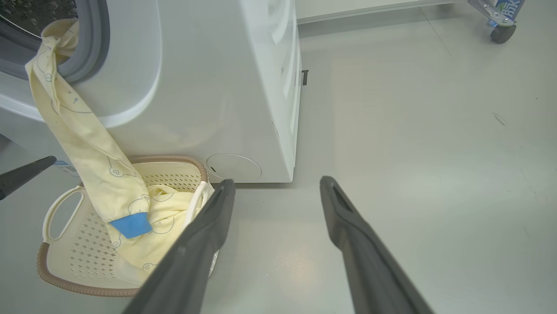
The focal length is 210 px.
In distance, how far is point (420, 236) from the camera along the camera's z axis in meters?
0.389

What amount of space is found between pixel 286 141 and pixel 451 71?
57.8 centimetres

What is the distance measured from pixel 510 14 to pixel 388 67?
1.409ft

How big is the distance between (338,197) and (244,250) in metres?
0.379

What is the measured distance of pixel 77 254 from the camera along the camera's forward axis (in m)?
0.400

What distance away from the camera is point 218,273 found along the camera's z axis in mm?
422

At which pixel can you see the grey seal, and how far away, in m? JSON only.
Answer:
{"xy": [93, 48], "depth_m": 0.265}

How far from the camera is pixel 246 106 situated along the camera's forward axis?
295 millimetres

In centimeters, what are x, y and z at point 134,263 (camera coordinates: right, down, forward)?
(-29.3, 18.1, 42.8)

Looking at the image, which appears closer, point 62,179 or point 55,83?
point 55,83

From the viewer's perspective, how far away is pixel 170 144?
38.4cm

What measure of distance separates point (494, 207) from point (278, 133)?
1.386 ft

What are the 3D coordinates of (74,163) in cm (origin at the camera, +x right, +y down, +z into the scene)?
(-36.6, -1.8, 37.4)

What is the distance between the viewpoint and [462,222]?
386 millimetres

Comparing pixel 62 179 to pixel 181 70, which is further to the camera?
pixel 62 179

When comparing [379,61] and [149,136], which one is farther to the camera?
[379,61]

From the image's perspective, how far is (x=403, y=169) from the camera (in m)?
0.468

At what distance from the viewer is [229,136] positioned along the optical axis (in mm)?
352

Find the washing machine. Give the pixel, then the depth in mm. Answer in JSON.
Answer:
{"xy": [226, 87], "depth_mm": 273}
